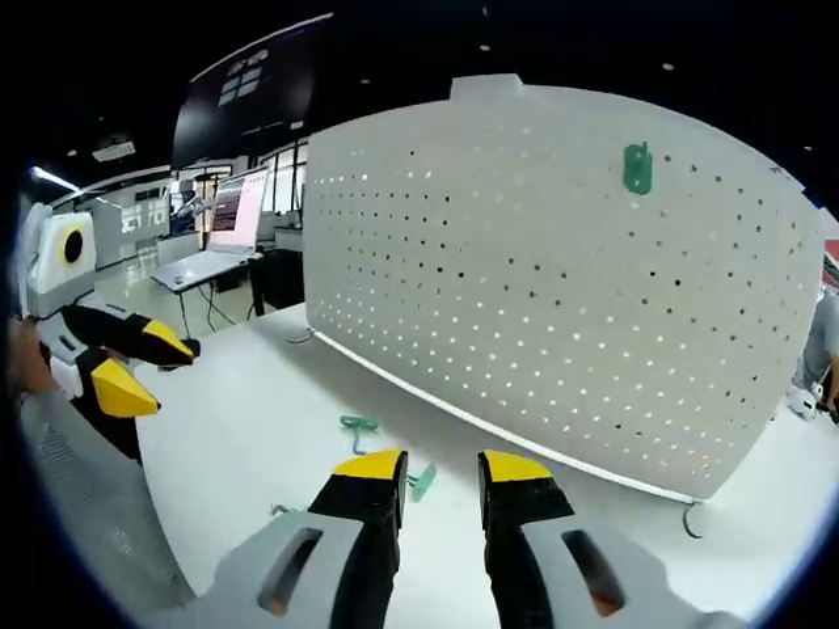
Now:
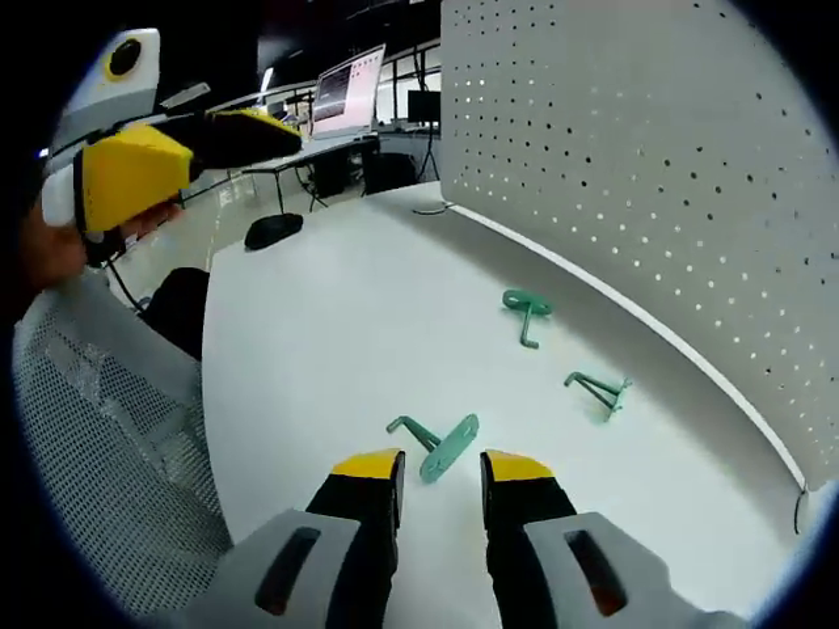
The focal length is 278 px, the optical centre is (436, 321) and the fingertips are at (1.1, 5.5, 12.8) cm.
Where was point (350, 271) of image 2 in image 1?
[237, 399]
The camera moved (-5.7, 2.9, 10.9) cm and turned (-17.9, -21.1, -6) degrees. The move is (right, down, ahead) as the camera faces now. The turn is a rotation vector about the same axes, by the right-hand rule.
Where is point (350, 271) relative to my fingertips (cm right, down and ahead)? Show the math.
Match in image 1: (237, 399)
Lens distortion: too large to triangulate
Depth by eye ≈ 28.1 cm
Right of the camera ≈ -9.1 cm
Down from the camera ≈ -5.2 cm
From the fingertips = (right, down, depth) - fingertips = (-9.1, -5.2, 28.1) - (1.1, 5.5, 12.8) = (-10.2, -10.7, 15.3) cm
Would closing now pinch that exact spot? no
